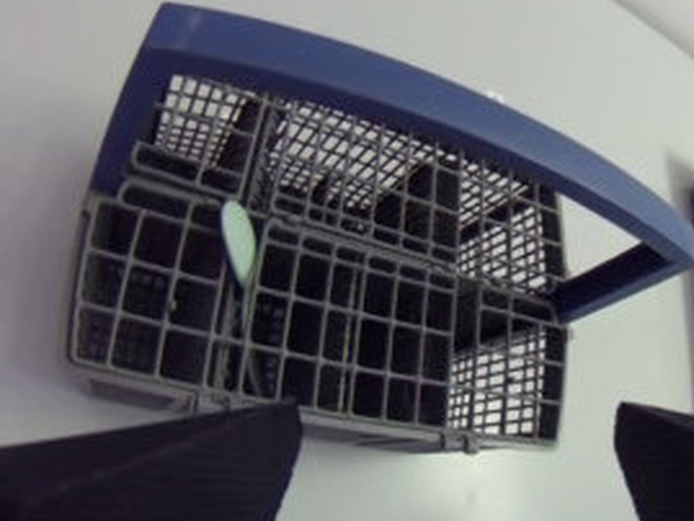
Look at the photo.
the surface at x=220, y=186 vs the surface at x=76, y=163 farther ... the surface at x=76, y=163
the surface at x=465, y=256 vs the surface at x=78, y=145 farther ... the surface at x=78, y=145
the surface at x=535, y=220 vs the surface at x=501, y=416 farther ... the surface at x=535, y=220
